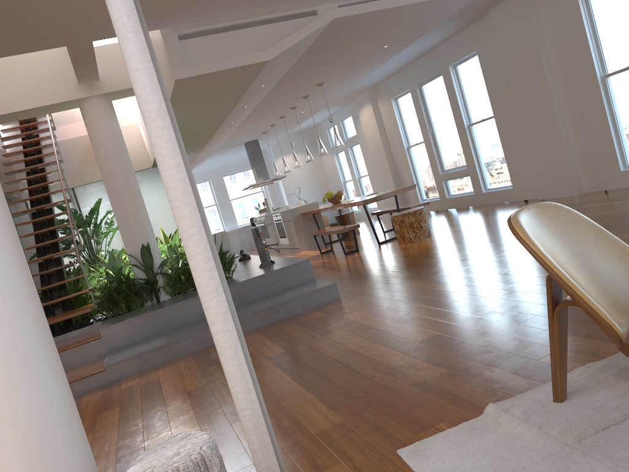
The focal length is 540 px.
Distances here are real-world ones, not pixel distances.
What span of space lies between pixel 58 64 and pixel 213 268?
179 inches

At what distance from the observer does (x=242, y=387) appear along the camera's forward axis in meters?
1.91

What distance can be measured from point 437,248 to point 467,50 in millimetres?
3782

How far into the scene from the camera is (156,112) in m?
1.83

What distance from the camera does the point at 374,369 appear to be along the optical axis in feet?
9.61

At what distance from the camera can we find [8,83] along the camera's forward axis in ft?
17.3

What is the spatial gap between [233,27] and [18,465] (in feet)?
14.3

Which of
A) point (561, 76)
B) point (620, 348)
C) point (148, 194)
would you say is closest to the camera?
point (620, 348)

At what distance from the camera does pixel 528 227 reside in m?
1.80

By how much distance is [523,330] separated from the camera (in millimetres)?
2837

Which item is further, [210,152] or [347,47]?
[210,152]

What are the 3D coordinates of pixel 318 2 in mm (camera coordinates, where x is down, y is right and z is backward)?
(-2207, 38, -5144)

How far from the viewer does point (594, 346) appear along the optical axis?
2.39m

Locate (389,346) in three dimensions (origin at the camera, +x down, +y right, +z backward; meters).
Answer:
(0.65, 0.45, -3.23)

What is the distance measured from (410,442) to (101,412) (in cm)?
243

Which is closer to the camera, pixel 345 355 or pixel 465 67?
pixel 345 355

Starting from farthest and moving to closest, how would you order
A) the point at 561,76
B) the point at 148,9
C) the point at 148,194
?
the point at 148,194, the point at 561,76, the point at 148,9

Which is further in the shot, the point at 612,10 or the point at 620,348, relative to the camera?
the point at 612,10

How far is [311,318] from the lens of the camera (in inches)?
179

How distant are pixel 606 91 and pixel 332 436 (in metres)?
5.86

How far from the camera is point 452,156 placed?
959 centimetres

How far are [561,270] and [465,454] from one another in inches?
27.7

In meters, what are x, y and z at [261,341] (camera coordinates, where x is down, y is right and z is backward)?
(0.83, -0.41, -4.28)
